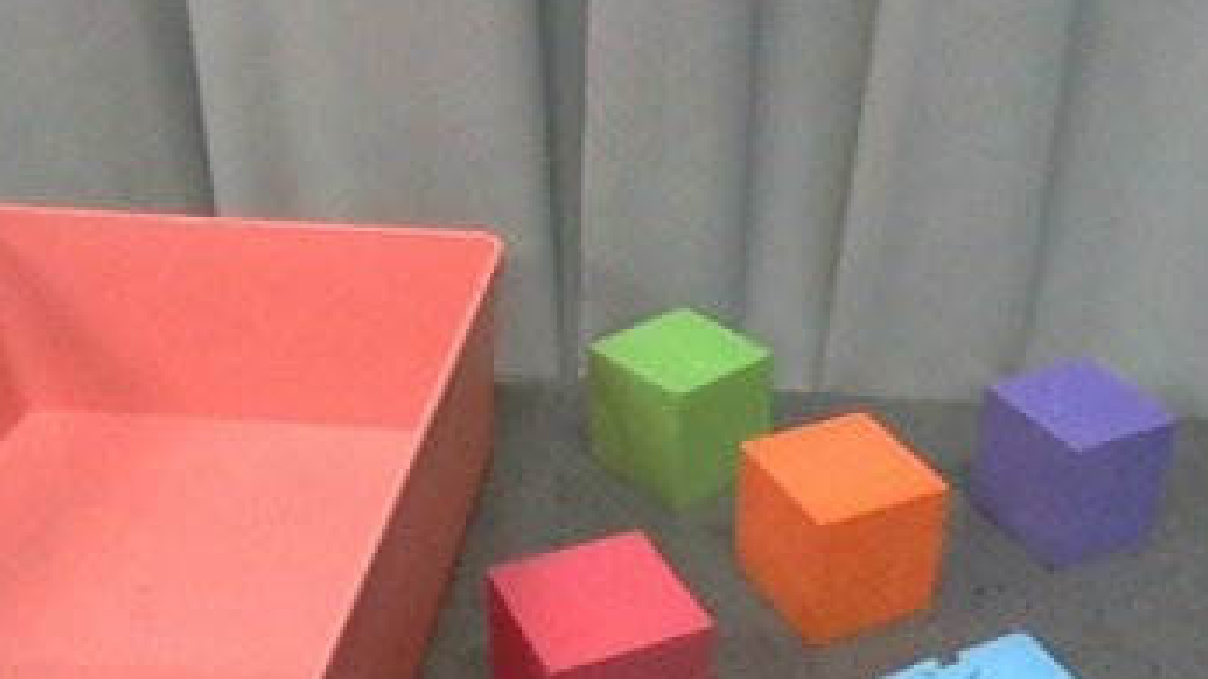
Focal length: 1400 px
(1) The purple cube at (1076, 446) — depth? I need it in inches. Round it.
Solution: 23in.
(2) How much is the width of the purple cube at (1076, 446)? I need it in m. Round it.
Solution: 0.08m.
